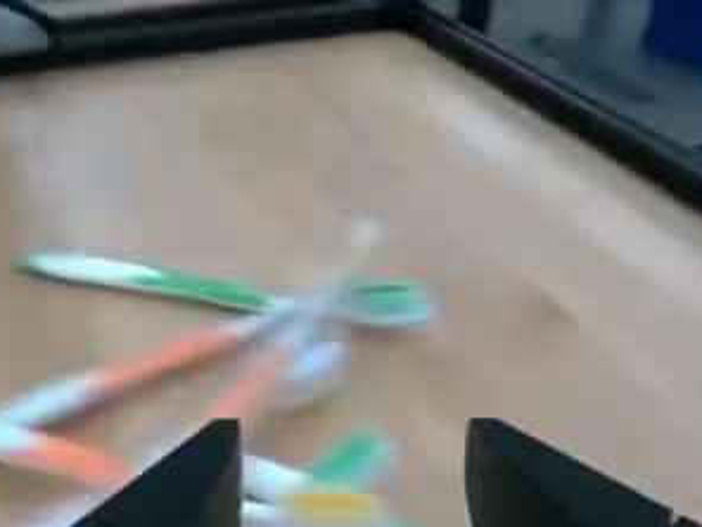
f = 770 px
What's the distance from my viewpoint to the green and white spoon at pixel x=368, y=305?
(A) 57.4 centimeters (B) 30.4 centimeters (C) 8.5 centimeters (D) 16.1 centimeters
(B) 30.4 centimeters
